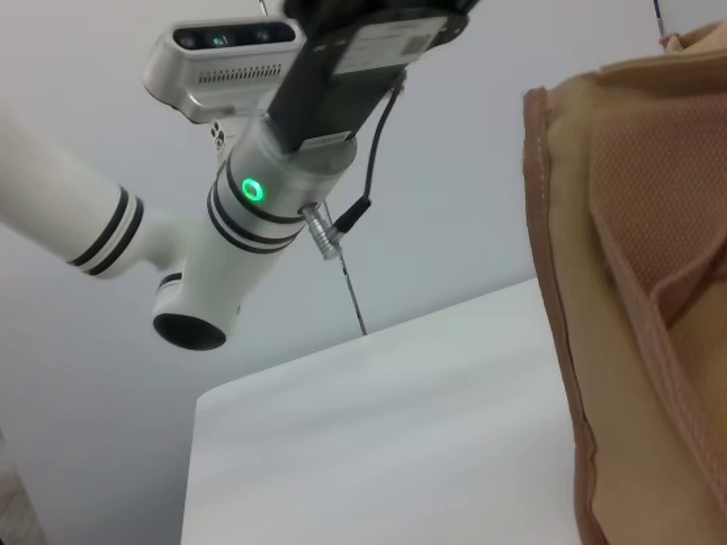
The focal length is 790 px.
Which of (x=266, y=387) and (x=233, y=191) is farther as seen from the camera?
(x=266, y=387)

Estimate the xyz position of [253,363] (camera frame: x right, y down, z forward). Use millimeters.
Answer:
(-118, 98, 851)

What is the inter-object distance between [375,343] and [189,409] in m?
0.215

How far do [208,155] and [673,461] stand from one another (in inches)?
24.41

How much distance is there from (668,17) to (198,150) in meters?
0.514

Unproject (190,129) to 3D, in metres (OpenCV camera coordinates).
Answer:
(-0.175, -0.145, 0.801)

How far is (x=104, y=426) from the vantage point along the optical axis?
0.837 meters

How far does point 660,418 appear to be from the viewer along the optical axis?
0.917 ft

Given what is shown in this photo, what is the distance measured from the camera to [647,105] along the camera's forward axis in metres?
0.268

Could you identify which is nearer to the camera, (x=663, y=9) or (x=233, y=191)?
(x=233, y=191)

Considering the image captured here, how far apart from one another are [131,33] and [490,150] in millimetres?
384

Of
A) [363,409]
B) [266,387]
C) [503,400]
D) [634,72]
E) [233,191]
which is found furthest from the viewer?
[266,387]

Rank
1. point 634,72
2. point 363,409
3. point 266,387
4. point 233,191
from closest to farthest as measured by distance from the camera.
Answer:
point 634,72
point 233,191
point 363,409
point 266,387

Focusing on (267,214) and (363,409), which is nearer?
(267,214)

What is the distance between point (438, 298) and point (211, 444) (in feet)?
1.035

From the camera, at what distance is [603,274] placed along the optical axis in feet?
0.907

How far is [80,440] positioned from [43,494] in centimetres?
7.0

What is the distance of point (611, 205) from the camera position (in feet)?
0.885

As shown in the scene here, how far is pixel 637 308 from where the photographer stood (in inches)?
10.75

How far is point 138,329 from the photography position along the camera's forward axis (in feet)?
2.710

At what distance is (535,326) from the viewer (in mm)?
720

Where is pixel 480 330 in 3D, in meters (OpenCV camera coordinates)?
(0.110, 0.055, 0.752)

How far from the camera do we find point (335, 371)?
760mm
